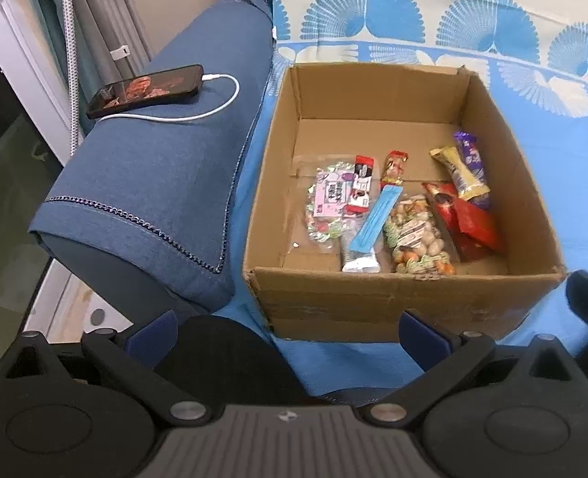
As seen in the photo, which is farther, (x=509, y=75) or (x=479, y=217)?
(x=509, y=75)

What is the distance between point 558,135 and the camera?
0.477 metres

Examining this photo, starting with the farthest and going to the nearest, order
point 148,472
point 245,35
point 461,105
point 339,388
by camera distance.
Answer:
point 245,35 > point 461,105 > point 339,388 > point 148,472

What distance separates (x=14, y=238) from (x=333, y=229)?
1.042 metres

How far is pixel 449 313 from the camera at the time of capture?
0.280 metres

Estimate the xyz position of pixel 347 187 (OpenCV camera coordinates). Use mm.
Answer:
(64, -62, 401)

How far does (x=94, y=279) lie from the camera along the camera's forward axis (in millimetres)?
332

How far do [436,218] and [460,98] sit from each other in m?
0.227

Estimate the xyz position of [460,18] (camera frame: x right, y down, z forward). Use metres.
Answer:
(0.359, -0.469, 0.553)

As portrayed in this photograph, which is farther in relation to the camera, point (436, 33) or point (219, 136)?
point (436, 33)

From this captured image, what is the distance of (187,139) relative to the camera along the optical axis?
0.359 meters

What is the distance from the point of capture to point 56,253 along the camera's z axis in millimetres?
307

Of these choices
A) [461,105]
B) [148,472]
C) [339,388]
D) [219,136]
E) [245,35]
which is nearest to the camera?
[148,472]

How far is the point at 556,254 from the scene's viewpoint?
0.231 m

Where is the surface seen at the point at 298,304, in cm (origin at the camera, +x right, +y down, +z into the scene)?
(0.4, 5.6, 28.9)

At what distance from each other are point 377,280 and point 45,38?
1014 millimetres

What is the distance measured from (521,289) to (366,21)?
608 mm

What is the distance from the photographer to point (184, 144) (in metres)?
0.356

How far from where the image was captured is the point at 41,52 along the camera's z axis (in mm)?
676

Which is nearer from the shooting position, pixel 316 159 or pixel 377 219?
pixel 377 219

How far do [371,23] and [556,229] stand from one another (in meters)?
0.529

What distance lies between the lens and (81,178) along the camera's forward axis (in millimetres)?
303

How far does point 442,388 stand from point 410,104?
48.9 cm
